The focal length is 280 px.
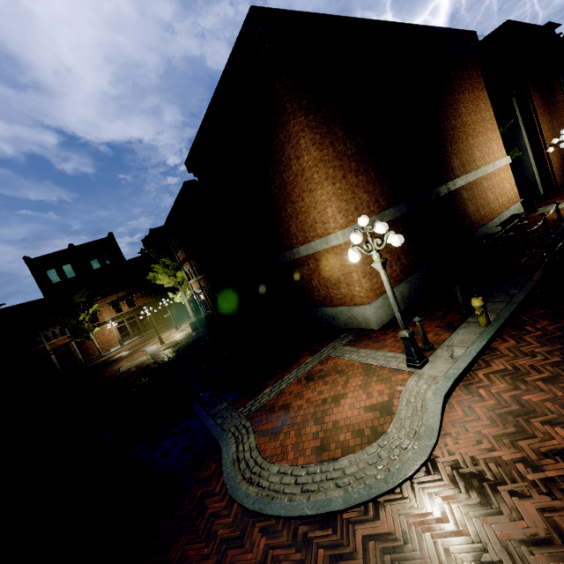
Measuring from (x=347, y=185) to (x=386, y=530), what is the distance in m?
8.88

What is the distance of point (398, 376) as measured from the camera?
21.3 ft

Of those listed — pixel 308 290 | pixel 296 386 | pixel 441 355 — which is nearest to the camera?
pixel 441 355

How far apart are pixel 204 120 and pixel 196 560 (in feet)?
47.4

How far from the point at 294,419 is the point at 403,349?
3.41 metres

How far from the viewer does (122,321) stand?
135ft

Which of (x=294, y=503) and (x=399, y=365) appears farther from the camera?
(x=399, y=365)

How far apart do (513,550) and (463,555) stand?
19.7 inches

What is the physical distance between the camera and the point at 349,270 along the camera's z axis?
958 cm

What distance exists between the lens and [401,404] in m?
5.62

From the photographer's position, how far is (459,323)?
301 inches

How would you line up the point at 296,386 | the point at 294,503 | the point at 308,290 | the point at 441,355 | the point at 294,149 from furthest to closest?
1. the point at 308,290
2. the point at 294,149
3. the point at 296,386
4. the point at 441,355
5. the point at 294,503

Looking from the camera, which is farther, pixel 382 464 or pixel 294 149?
pixel 294 149

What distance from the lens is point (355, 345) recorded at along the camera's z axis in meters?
8.95

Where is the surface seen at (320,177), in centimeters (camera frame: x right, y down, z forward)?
(123, -336, 906)

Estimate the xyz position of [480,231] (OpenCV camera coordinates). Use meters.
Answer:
(9.62, -2.45, 13.65)

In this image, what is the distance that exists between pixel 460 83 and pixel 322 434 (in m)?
17.9

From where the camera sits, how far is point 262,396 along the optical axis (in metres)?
8.23

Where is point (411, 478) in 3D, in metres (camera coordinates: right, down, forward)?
(1.92, 2.92, 4.19)

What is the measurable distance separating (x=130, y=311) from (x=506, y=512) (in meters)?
45.5

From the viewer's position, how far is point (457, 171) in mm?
13375

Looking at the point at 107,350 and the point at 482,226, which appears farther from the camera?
the point at 107,350

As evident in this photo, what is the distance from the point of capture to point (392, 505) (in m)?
3.93
